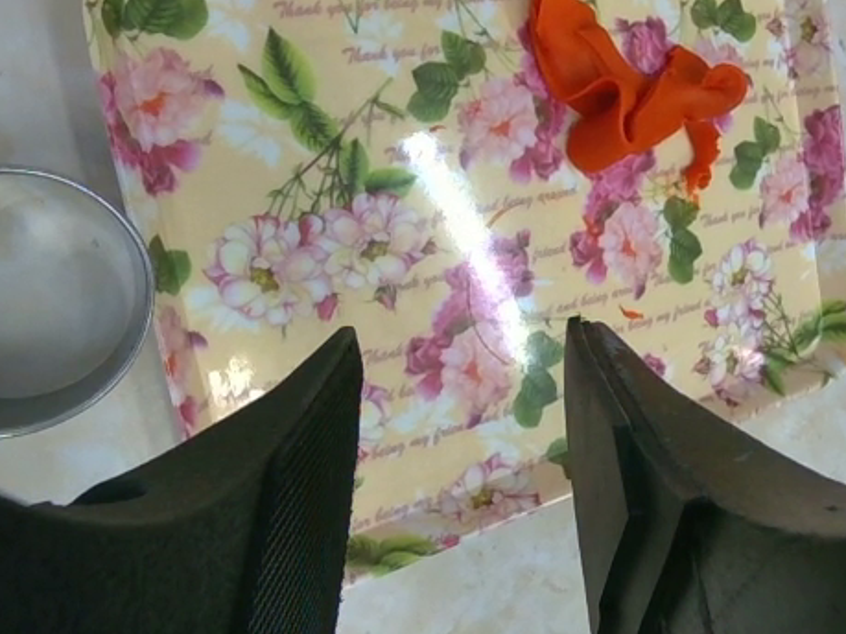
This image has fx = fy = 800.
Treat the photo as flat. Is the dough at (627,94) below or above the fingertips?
above
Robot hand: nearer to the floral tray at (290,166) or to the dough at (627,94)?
floral tray
